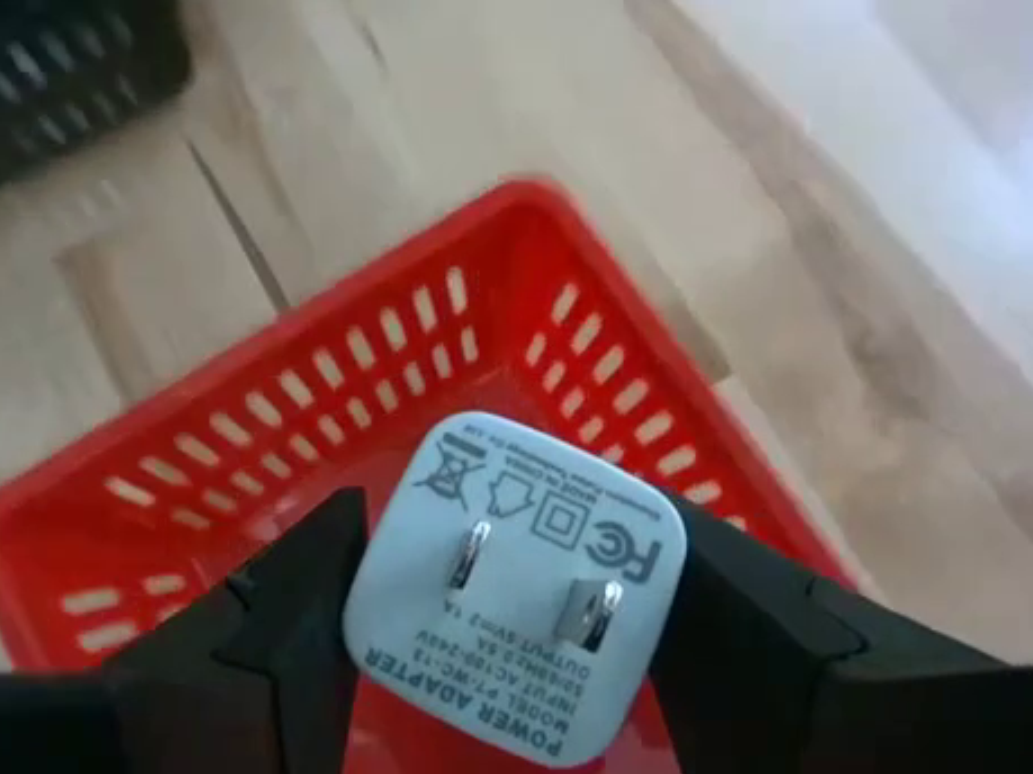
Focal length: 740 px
* **measured depth of the red basket at [174, 552]:** 15.8 cm
* **gripper opening for the small pale-blue plug block at [514, 590]:** 3.4 cm
* **the small pale-blue plug block at [514, 590] ↔ the red basket at [174, 552] distance:** 10.1 cm
* **the small pale-blue plug block at [514, 590] z distance from camera:** 8.1 cm
